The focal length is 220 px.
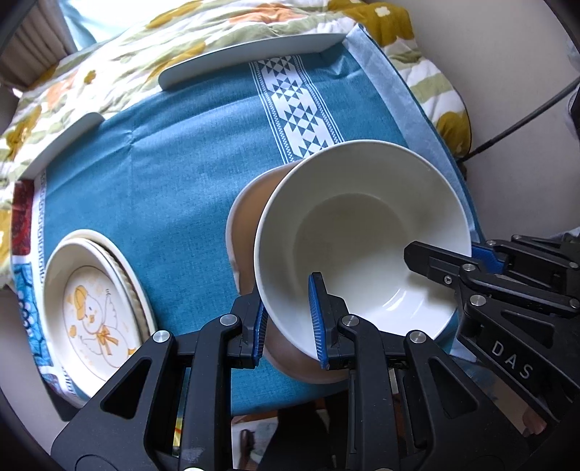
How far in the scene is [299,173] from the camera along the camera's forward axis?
0.345 ft

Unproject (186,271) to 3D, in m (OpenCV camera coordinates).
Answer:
(-0.092, 0.044, 0.180)

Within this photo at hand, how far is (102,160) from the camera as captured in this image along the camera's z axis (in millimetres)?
201

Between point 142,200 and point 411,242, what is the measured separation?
9.51 inches

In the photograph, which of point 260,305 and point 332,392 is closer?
point 260,305

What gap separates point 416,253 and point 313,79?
0.765ft

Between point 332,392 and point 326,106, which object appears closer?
point 332,392

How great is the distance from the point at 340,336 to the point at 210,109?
0.247m

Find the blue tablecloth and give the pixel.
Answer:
(174, 170)

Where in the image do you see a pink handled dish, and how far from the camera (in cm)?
(247, 217), 13.0 cm

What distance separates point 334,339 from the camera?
0.069 metres

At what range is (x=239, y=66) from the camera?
0.231 metres

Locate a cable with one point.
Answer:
[526,120]

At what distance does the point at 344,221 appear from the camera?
0.448 ft

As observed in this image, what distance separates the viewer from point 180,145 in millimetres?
207

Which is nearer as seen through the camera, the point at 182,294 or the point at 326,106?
the point at 182,294

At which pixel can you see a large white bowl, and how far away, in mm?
(363,232), 137 mm

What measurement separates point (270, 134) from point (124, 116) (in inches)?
8.17

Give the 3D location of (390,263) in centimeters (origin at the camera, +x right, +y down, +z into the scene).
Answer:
(6.5, 2.7, 13.3)

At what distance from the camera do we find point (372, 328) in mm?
69

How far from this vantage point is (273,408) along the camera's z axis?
0.154 meters
